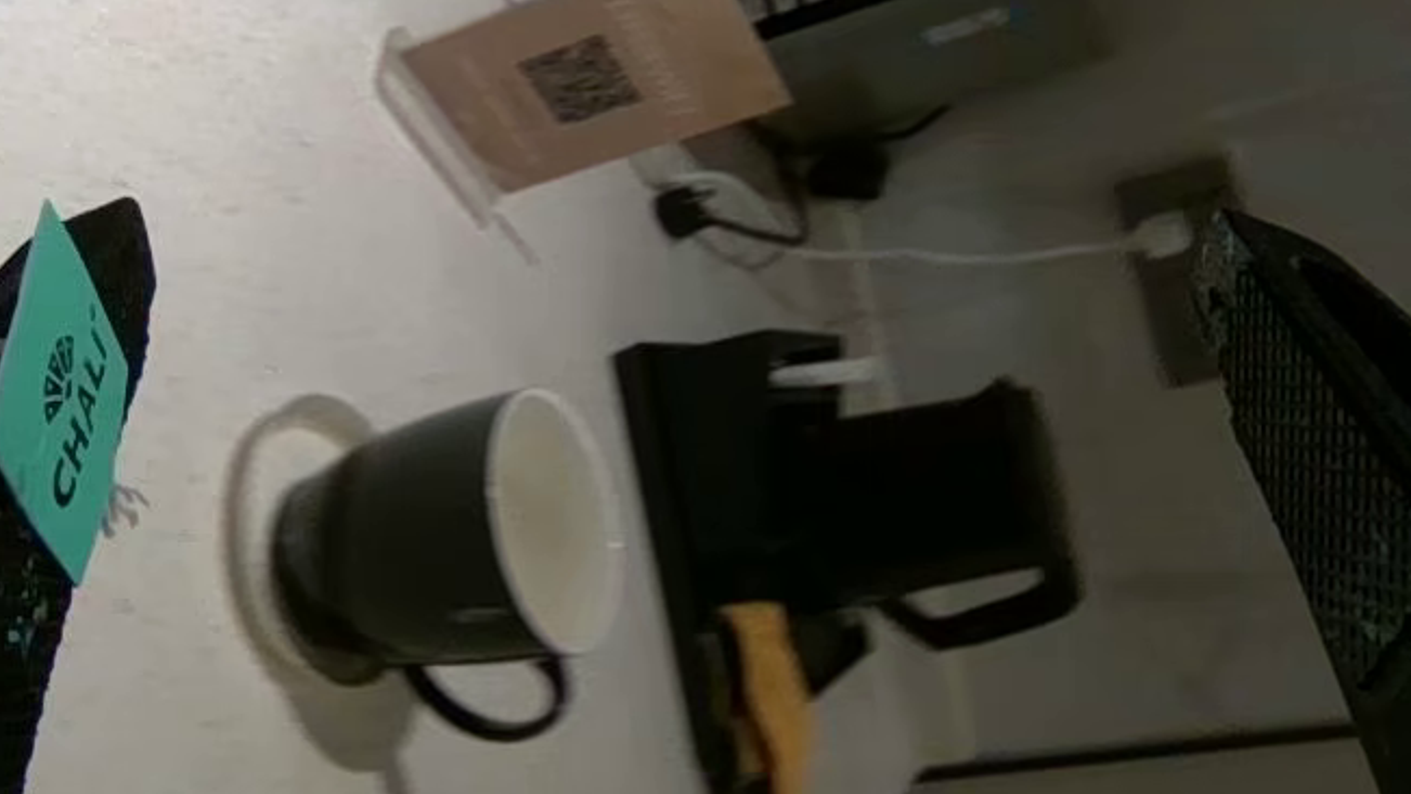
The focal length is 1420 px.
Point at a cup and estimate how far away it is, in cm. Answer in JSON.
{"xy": [447, 545], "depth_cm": 44.6}
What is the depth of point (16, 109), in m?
0.43
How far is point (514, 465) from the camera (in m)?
0.50
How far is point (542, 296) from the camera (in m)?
0.73
